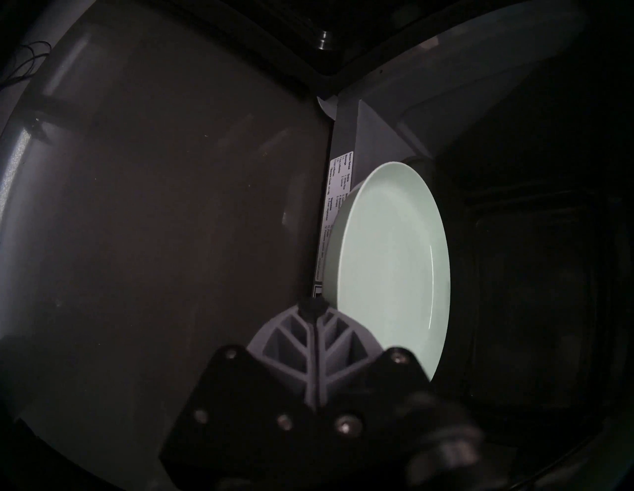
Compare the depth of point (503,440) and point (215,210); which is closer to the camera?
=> Point (215,210)
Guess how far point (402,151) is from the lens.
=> 264 mm
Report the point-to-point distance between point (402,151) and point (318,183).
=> 111 mm
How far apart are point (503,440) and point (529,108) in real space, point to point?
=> 404 mm
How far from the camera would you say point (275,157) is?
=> 203 mm
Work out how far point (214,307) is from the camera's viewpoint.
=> 159 mm
